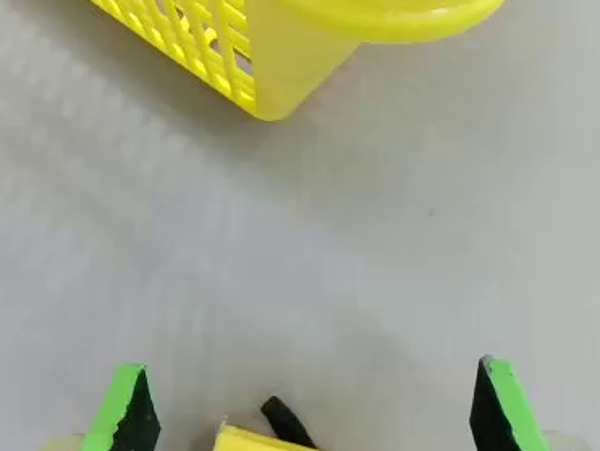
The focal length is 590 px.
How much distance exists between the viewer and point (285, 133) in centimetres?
26.5

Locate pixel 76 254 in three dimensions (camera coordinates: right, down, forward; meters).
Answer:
(-0.098, 0.014, 0.246)

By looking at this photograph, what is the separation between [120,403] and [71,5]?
21.7cm

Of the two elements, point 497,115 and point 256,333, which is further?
point 497,115

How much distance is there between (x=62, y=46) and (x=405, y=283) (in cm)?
19.7

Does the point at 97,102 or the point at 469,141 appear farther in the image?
the point at 469,141

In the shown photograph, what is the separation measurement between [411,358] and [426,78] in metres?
0.13

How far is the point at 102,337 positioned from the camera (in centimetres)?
24.2

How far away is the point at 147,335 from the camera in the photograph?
245 mm

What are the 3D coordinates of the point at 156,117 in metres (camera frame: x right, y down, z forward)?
(-0.066, -0.049, 0.259)

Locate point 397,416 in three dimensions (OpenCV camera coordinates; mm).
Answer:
(43, 86, 253)

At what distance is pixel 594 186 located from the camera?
283mm

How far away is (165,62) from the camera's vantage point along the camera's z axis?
26.3cm

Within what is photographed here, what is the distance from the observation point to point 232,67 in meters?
0.20

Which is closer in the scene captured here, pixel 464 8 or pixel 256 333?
pixel 464 8

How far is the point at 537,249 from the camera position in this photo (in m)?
0.27

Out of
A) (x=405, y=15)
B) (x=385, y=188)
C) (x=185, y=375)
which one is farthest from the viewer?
(x=385, y=188)

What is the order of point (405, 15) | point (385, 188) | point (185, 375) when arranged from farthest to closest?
1. point (385, 188)
2. point (185, 375)
3. point (405, 15)

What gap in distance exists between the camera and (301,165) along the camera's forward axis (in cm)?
26.4

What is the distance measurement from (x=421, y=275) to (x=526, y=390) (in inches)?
3.10

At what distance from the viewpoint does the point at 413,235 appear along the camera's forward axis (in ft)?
0.87

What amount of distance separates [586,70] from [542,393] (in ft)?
0.58

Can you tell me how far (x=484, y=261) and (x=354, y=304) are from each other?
0.07 m
